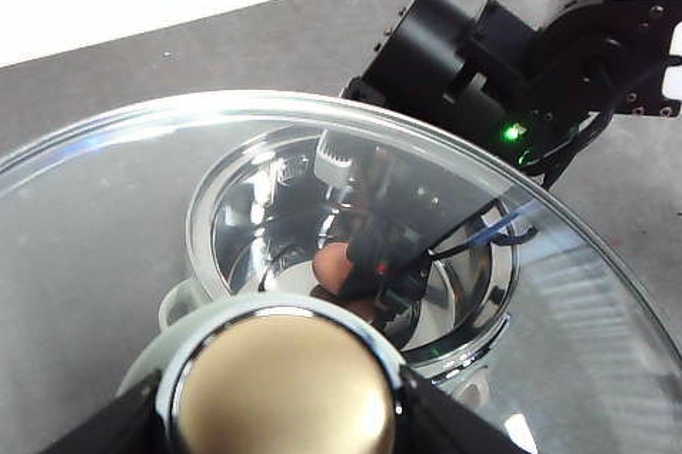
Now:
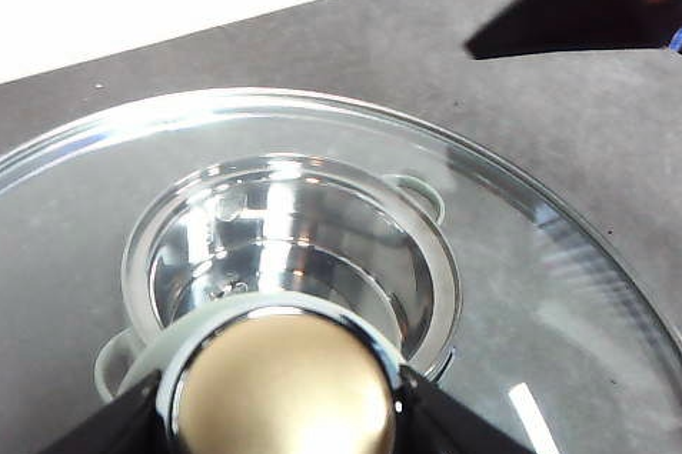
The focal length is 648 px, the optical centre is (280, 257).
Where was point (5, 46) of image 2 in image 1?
[79, 12]
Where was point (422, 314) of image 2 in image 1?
[481, 278]
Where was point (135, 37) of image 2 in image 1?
[203, 7]
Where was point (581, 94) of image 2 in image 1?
hidden
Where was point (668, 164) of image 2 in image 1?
out of view
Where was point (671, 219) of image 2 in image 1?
out of view
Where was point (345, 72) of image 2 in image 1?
hidden
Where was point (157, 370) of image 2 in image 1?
on the gripper
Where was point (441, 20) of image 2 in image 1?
out of view
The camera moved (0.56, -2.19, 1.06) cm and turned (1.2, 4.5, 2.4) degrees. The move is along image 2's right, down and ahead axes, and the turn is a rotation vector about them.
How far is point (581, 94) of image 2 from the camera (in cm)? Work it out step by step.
In image 1: hidden, so can't triangulate
Depth by eye ≈ 85.8 cm
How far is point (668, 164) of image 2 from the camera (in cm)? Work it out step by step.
In image 1: out of view, so can't triangulate
Depth by eye ≈ 77.1 cm
